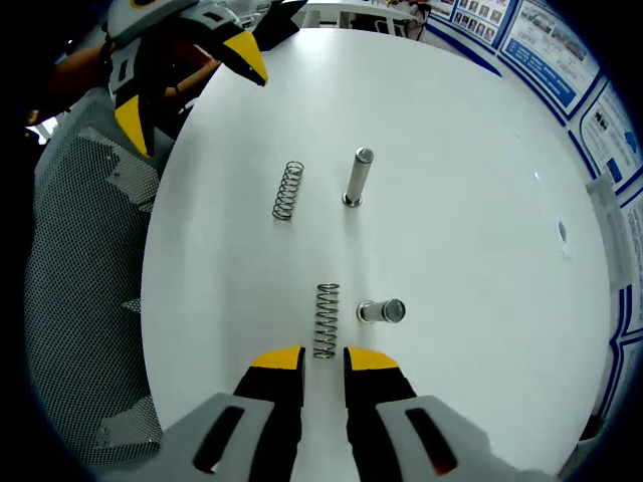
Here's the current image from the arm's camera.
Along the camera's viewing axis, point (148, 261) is 150 mm out.
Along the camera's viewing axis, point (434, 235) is 166 mm out.
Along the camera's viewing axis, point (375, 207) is 171 mm out.
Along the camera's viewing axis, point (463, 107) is 242 mm out.
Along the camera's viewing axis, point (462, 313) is 145 mm out.
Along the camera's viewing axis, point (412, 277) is 154 mm out.
